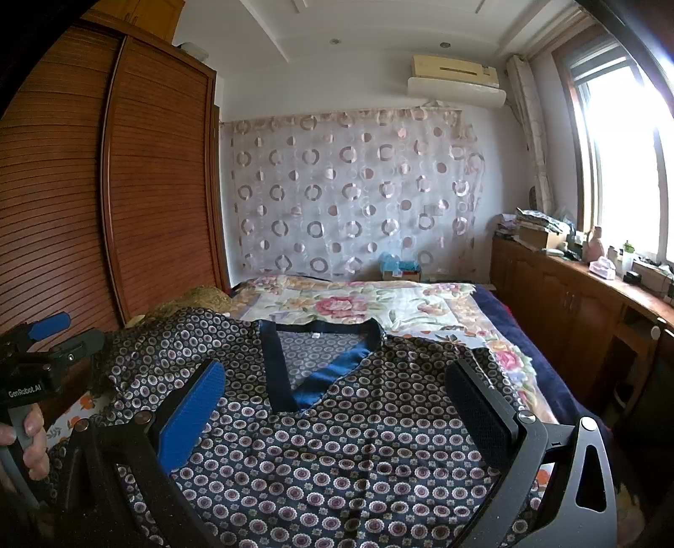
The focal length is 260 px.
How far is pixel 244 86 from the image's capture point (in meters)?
1.823

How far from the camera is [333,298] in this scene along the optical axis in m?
1.362

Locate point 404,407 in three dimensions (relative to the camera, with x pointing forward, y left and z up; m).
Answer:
(0.295, -0.081, -0.147)

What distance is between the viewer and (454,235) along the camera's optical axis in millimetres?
2036

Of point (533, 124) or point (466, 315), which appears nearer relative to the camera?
point (466, 315)

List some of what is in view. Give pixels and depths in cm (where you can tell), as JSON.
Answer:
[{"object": "floral quilt", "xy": [379, 304], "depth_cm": 127.0}, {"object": "cluttered low cabinet", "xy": [590, 295]}, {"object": "plain blue V-neck band", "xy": [312, 371]}]

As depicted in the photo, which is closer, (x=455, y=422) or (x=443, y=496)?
(x=443, y=496)

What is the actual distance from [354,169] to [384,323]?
1.429m

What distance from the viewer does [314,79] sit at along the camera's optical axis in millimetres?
1746

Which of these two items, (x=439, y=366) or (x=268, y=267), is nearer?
(x=439, y=366)

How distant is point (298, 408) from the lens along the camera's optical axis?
0.996ft

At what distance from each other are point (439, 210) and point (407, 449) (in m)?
2.070

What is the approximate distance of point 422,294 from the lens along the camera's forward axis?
1.365 m

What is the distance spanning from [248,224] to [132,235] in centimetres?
154.2

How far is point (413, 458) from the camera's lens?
0.221m

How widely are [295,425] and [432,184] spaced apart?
209.5 cm

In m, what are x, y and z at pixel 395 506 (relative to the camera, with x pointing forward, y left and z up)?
(0.168, -0.050, -0.192)

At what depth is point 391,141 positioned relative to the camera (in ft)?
6.108
